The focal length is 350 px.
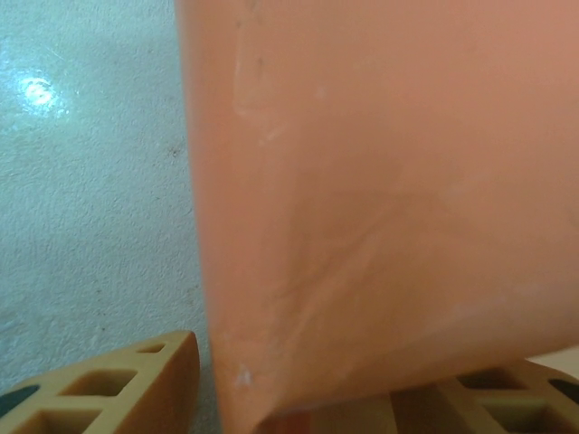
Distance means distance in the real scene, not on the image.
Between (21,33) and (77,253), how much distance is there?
8.9 cm

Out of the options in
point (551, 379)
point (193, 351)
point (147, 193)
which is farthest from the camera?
point (147, 193)

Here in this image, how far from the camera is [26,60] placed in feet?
0.41

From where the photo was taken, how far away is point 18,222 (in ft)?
0.36

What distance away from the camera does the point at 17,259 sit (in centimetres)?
10.5

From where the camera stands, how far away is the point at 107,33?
0.13 m

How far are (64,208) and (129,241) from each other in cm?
2.4

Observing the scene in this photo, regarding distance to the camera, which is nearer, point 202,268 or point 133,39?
point 202,268

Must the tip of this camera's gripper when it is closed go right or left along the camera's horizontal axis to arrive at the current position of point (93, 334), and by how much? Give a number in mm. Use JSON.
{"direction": "left", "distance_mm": 56}

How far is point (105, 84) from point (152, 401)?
10.7 cm

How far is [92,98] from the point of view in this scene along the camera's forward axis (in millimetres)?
122

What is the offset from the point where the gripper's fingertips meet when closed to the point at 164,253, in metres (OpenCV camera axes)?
(-0.038, -0.022, 0.013)

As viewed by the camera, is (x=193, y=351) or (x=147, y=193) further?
(x=147, y=193)

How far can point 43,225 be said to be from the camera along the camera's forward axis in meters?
0.11

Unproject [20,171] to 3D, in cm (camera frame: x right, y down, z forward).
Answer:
(-8.7, -1.4, 11.4)

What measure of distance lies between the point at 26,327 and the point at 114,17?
0.368 ft

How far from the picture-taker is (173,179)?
0.372 ft

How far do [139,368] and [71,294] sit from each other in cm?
4.6

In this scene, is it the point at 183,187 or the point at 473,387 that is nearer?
the point at 473,387

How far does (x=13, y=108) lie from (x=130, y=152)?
4.6 centimetres

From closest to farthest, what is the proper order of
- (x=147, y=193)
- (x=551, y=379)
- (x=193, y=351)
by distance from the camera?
(x=551, y=379) → (x=193, y=351) → (x=147, y=193)

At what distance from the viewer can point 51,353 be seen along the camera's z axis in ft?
0.32

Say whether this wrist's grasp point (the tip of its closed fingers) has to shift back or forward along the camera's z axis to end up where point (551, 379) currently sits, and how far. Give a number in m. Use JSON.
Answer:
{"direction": "back", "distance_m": 0.030}

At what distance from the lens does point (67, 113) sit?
12.0 cm

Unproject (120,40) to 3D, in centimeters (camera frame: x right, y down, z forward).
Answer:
(-6.1, -6.5, 12.9)

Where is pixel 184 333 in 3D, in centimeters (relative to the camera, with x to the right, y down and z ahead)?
(-2.6, 3.0, 8.8)

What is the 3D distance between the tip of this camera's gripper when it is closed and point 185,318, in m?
0.03
